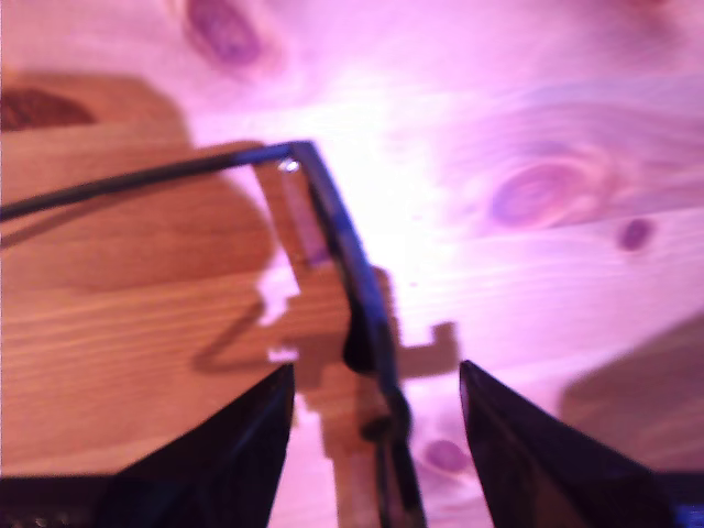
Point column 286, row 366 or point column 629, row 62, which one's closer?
Point column 286, row 366.
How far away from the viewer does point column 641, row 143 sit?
0.169 metres.
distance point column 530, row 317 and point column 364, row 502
0.084 metres.
